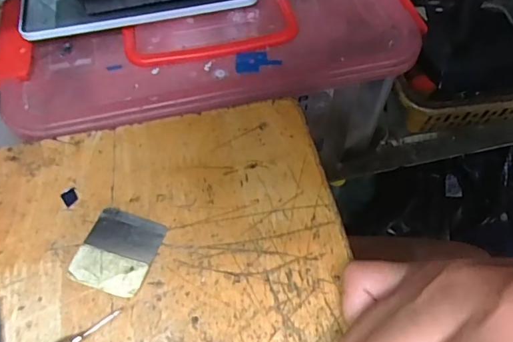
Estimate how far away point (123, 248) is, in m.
0.222
